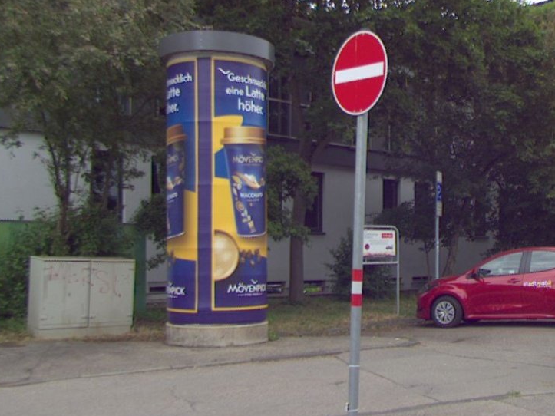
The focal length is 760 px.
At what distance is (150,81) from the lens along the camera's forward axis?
12621mm

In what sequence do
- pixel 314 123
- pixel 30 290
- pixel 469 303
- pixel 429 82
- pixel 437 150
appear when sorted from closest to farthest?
1. pixel 30 290
2. pixel 469 303
3. pixel 314 123
4. pixel 429 82
5. pixel 437 150

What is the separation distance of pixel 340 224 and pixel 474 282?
899 cm

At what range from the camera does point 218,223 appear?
10.6 metres

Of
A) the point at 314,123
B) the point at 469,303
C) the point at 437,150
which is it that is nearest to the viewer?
the point at 469,303

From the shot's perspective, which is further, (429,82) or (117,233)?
(429,82)

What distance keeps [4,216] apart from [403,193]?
12.3 meters

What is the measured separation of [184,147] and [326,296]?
30.3 ft

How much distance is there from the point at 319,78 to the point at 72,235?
6.28 metres

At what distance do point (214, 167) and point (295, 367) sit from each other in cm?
302

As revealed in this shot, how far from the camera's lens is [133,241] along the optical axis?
15.1 meters

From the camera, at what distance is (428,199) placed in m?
21.9

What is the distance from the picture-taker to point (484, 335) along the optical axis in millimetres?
11953

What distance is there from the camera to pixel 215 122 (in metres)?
10.6

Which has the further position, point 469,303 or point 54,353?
point 469,303

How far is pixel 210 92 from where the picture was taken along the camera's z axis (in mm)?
10649

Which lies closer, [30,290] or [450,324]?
[30,290]

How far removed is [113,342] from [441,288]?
6385 mm

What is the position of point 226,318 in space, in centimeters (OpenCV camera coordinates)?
(-66, 145, 1057)

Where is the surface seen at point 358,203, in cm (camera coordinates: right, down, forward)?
(253, -12, 2328)

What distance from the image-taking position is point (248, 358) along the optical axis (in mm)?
9531

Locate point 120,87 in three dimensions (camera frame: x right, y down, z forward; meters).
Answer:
(-2.63, -1.97, 13.62)

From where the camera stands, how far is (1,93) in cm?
1051
